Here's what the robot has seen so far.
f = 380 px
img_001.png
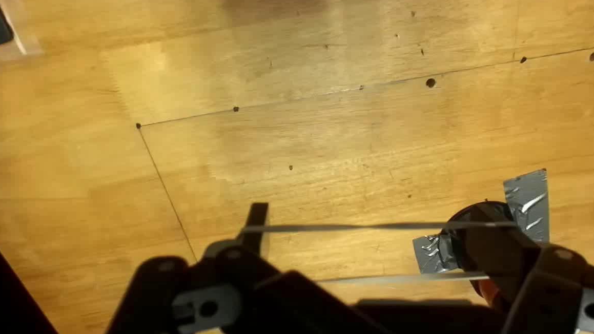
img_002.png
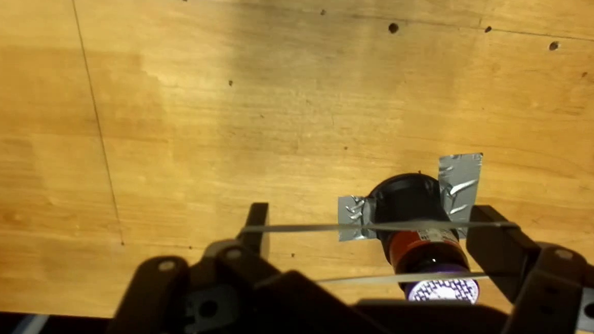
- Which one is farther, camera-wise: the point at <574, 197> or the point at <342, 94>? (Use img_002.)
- the point at <574, 197>
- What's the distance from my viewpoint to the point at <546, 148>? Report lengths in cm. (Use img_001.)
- 41.5 cm
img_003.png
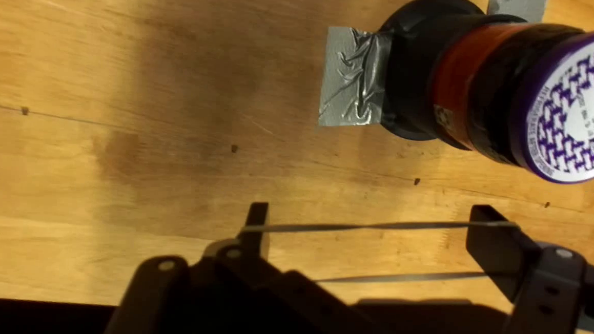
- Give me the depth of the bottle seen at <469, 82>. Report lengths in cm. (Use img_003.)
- 18.0 cm
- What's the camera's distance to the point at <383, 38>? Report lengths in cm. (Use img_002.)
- 36.1 cm
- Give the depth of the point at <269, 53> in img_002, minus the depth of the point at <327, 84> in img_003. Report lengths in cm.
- 10.4 cm
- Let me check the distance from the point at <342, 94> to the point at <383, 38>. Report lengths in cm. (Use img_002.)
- 6.6 cm
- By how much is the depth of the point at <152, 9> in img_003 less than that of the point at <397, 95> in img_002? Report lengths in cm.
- 16.2 cm
